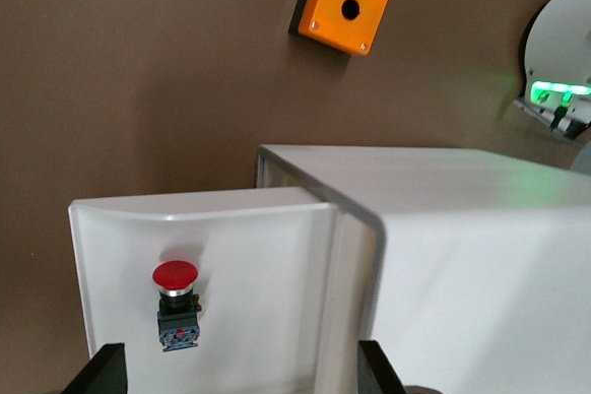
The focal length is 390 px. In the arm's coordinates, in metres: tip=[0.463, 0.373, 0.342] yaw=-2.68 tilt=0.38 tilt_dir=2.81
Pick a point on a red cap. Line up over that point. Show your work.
Red cap: pixel (175, 274)
Going straight down, the gripper lands at: (199, 217)
Offset right in the picture ≈ -0.021 m
Offset up in the picture ≈ -0.068 m
Picture right, in the arm's axes = (cos(yaw), sin(yaw)) = (cos(-2.68), sin(-2.68)) = (-0.895, -0.445)
Picture up, in the arm's axes = (-sin(yaw), cos(yaw)) = (0.445, -0.895)
Move = offset right × picture right + offset up × picture up = -0.021 × (-0.895, -0.445) + (-0.068) × (0.445, -0.895) = (-0.011, 0.070) m
Goal = tip + move = (0.463, 0.373) + (-0.011, 0.070) = (0.452, 0.443) m
Distance to move = √((-0.011)² + 0.070²) = 0.071 m
Already lined up (within 0.02 m)? 0.071 ≥ 0.02, so no
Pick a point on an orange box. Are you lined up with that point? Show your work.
Orange box: pixel (345, 3)
Going straight down, the gripper lands at: (199, 217)
Offset right in the picture ≈ 0.189 m
Offset up in the picture ≈ 0.160 m
Picture right, in the arm's axes = (cos(yaw), sin(yaw)) = (cos(-2.68), sin(-2.68)) = (-0.895, -0.445)
Picture up, in the arm's axes = (-sin(yaw), cos(yaw)) = (0.445, -0.895)
Move = offset right × picture right + offset up × picture up = 0.189 × (-0.895, -0.445) + 0.160 × (0.445, -0.895) = (-0.098, -0.227) m
Goal = tip + move = (0.463, 0.373) + (-0.098, -0.227) = (0.365, 0.146) m
Distance to move = √((-0.098)² + (-0.227)²) = 0.247 m
Lined up (within 0.02 m)? 0.247 ≥ 0.02, so no
